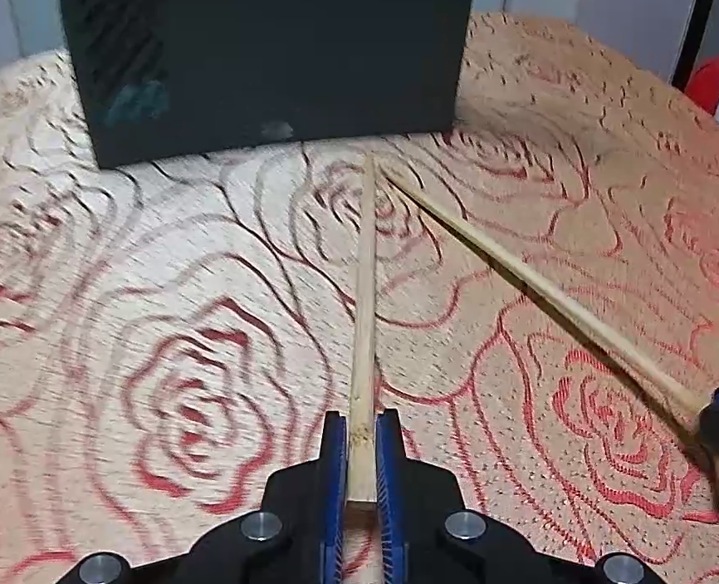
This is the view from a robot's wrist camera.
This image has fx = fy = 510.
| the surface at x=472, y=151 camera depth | 278 millimeters |
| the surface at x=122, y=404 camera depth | 155 millimeters |
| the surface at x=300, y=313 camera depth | 187 millimeters |
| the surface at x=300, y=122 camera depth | 266 millimeters |
